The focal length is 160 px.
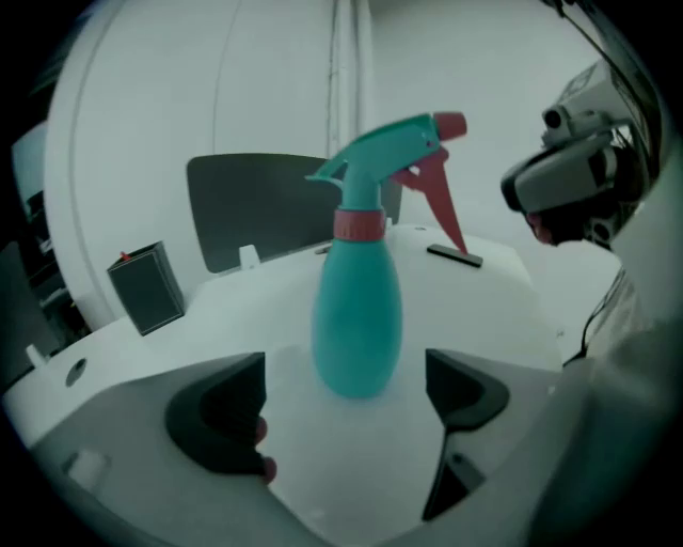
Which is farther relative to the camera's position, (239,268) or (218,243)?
(239,268)

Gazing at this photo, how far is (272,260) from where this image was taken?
393 millimetres

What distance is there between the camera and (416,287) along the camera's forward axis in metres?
0.284

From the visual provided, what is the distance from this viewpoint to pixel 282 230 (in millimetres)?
373

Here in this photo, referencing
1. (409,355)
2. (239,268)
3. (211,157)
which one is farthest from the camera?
(239,268)

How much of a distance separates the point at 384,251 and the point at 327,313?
0.050 m

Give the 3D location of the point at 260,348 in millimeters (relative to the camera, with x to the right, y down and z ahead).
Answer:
(-97, 89, 168)

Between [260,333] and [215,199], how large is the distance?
10.40 inches

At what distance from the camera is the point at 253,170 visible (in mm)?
272

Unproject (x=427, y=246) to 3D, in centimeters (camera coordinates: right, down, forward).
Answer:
(28.3, -9.1, 50.2)

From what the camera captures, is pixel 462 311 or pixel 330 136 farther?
pixel 330 136

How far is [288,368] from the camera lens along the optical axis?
5.92 inches

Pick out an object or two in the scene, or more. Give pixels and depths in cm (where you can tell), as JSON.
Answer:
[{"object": "red collar", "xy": [361, 224], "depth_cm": 8.3}, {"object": "teal spray bottle", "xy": [359, 322], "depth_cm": 9.0}, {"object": "red trigger", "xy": [437, 208]}]

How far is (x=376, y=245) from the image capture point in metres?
0.087

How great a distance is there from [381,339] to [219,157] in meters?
0.381

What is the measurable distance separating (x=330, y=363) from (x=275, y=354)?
0.311 feet

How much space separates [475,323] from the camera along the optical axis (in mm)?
194

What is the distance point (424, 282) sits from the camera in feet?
0.983
